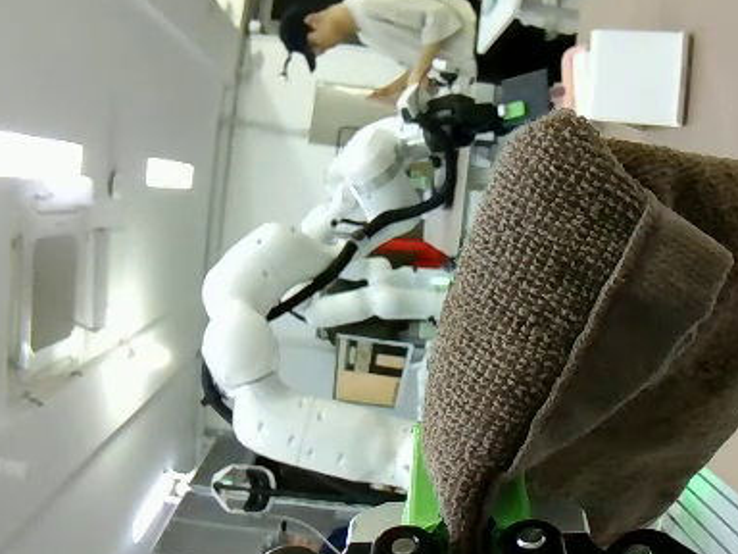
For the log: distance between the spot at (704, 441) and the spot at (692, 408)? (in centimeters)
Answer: 1.4 centimeters.
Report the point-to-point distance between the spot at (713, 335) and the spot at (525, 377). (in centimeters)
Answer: 4.7 centimeters.
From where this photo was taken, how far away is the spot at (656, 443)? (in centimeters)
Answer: 13.5 centimeters.
